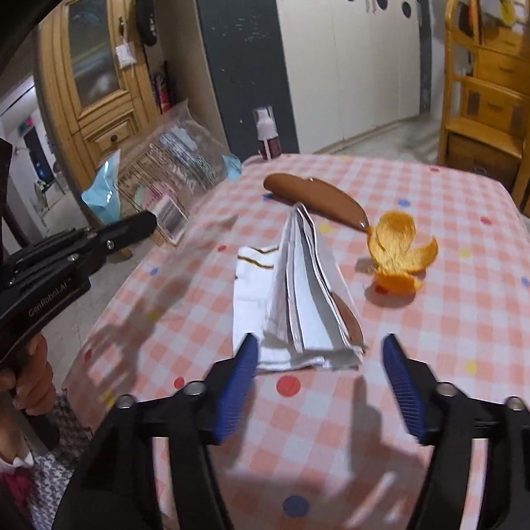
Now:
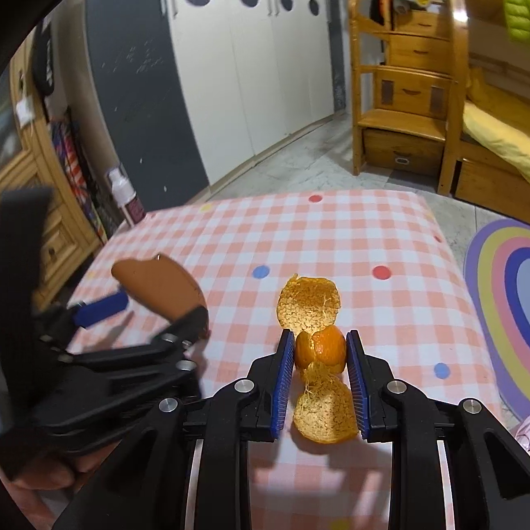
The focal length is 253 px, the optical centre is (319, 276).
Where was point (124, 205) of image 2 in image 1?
[266, 139]
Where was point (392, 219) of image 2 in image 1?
[489, 194]
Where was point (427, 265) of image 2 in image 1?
[513, 226]
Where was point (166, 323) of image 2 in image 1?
[327, 221]
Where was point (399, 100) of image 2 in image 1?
[483, 113]
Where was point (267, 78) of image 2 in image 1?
[362, 70]
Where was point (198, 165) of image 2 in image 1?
[292, 137]
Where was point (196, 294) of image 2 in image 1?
[357, 206]
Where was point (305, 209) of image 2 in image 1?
[429, 175]
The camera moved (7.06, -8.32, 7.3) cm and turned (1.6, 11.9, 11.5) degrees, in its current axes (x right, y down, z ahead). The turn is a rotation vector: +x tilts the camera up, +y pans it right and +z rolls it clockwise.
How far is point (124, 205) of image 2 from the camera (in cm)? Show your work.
Match in image 1: (266, 139)
Lens distortion: too large to triangulate
Depth by eye ≈ 26.2 cm
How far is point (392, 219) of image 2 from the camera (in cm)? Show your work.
Match in image 1: (489, 194)
Lens distortion: too large to triangulate
Depth by eye ≈ 24.5 cm
